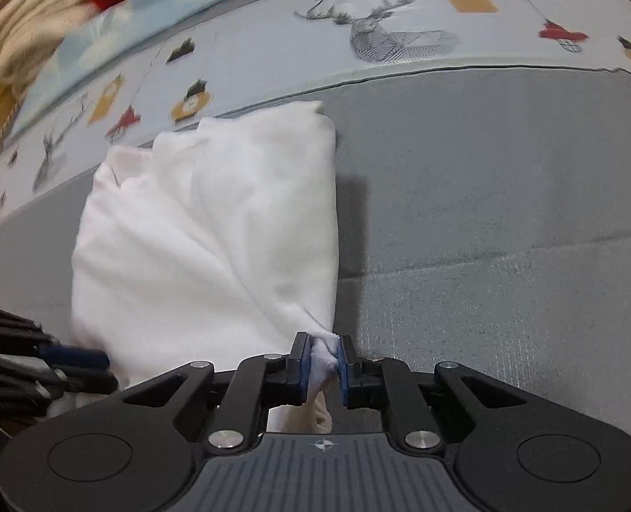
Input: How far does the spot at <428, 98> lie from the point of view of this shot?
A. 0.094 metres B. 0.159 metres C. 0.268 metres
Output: C
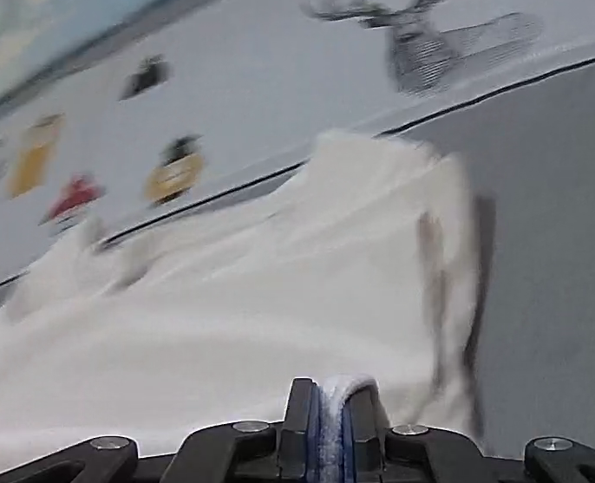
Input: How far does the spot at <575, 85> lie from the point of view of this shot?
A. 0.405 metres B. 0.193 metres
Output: A
